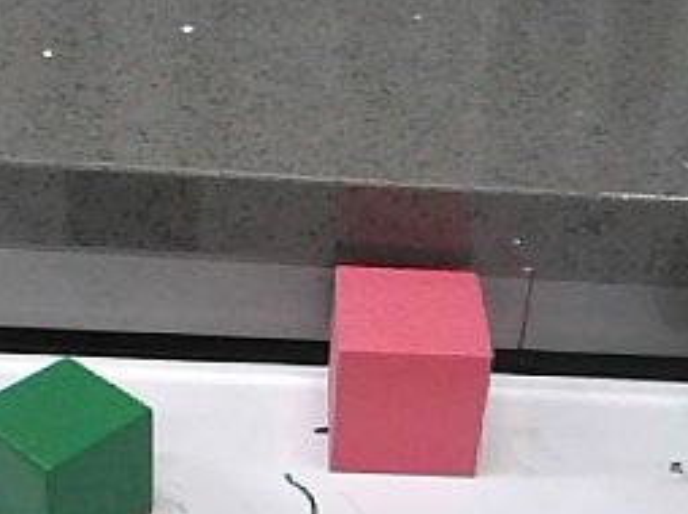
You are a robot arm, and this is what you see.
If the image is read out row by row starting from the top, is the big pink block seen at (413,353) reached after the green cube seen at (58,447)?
No.

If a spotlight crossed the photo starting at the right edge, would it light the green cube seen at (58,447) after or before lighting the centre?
After.

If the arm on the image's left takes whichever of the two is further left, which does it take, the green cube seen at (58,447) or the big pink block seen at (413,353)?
The green cube.

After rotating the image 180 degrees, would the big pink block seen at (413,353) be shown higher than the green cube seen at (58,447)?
No.

